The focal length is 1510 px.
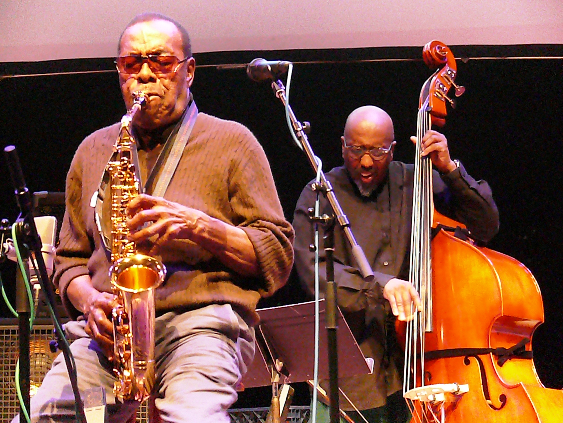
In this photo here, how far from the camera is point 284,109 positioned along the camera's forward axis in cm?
863

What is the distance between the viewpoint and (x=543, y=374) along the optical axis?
8.45m

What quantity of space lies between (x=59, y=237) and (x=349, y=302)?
1.61 m

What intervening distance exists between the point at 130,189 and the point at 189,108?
55cm

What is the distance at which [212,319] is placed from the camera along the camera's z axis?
4285mm

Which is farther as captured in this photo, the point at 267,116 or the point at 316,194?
the point at 267,116

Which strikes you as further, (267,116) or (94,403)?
(267,116)

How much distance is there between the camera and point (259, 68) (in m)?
5.15

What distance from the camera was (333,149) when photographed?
892 centimetres

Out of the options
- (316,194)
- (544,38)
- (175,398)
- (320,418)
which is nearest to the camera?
(175,398)

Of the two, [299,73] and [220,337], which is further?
[299,73]

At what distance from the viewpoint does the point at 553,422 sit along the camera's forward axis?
5.33 m

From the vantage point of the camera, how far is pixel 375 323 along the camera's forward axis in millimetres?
6715

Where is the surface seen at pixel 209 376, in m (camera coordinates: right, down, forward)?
(-0.19, 0.44, 4.02)

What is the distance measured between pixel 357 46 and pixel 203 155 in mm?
3667

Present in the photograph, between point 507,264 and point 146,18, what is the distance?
2.17m

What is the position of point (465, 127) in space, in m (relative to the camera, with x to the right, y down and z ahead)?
(1.08, -0.49, 8.80)

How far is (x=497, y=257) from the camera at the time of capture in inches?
248

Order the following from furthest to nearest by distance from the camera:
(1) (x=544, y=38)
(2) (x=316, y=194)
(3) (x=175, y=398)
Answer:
(1) (x=544, y=38)
(2) (x=316, y=194)
(3) (x=175, y=398)

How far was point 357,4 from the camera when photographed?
812cm

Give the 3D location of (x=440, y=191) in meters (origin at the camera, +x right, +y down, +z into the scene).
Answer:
(0.75, -0.09, 7.14)

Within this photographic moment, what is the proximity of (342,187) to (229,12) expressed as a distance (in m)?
1.38

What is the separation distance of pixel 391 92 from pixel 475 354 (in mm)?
3173
